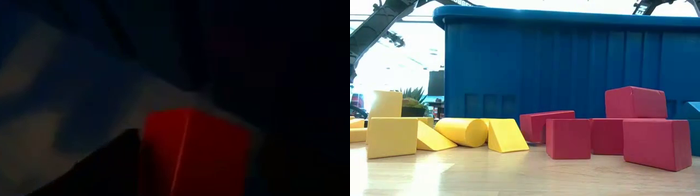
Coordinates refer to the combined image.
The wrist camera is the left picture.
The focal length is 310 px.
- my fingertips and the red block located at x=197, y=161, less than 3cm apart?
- Yes.
